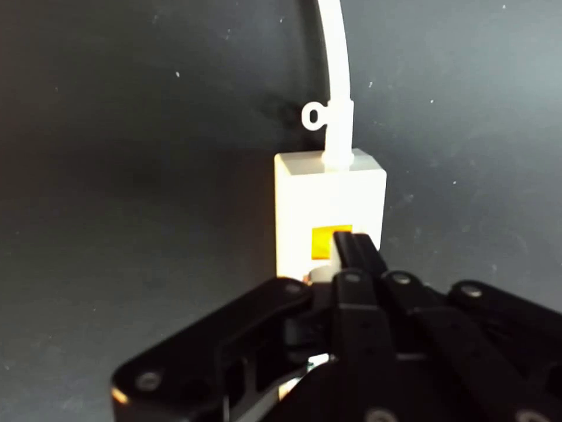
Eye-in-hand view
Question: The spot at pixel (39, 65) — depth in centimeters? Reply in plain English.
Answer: Seen from the camera, the spot at pixel (39, 65) lies at a depth of 19.9 cm.

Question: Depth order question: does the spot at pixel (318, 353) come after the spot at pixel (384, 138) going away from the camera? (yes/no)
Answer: No.

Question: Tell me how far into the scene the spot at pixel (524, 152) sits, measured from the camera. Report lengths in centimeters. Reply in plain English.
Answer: The camera is separated from the spot at pixel (524, 152) by 25.8 cm.

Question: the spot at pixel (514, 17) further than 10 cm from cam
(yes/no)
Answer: Yes.

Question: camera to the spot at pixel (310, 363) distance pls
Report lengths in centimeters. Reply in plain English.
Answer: The picture puts the spot at pixel (310, 363) at a depth of 12.7 cm.

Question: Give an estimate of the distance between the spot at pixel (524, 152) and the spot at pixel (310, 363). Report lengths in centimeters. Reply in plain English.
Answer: From the spot at pixel (524, 152) to the spot at pixel (310, 363) it is 20.6 cm.

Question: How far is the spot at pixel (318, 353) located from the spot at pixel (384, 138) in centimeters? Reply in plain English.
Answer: Taking depth into account, the spot at pixel (318, 353) and the spot at pixel (384, 138) are 14.9 cm apart.

